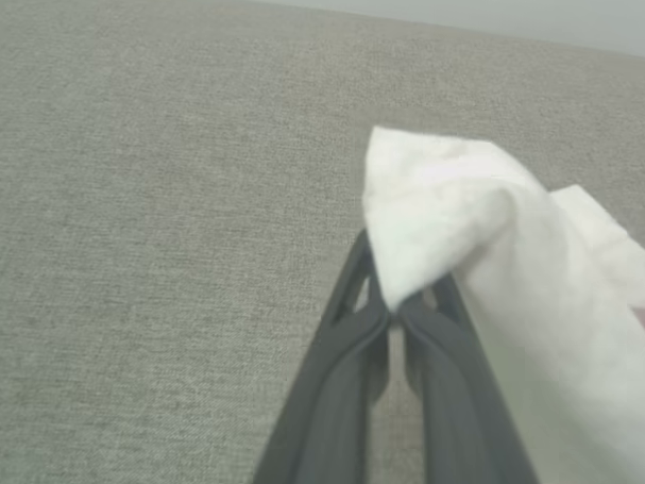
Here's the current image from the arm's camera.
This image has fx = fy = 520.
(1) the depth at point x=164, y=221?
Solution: 25.4 cm
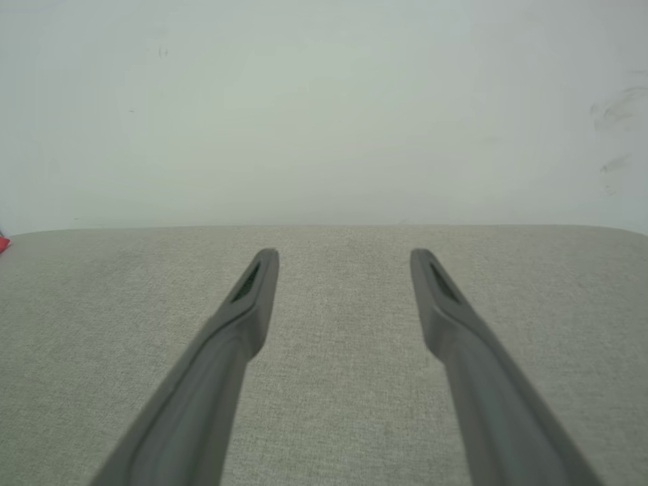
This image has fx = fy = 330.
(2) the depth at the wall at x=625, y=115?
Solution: 47.9 cm
